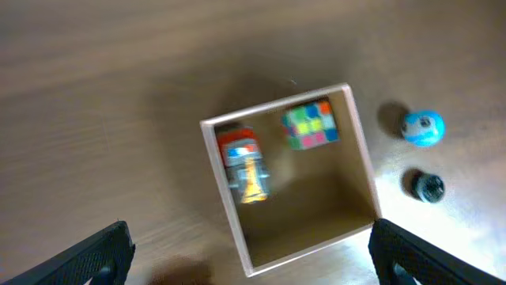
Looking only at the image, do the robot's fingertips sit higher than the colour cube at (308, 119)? no
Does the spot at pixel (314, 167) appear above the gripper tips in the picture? yes
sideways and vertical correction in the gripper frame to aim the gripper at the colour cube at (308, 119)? right: 3.0 in / down: 2.2 in
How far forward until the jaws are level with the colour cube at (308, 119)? roughly 10.5 in
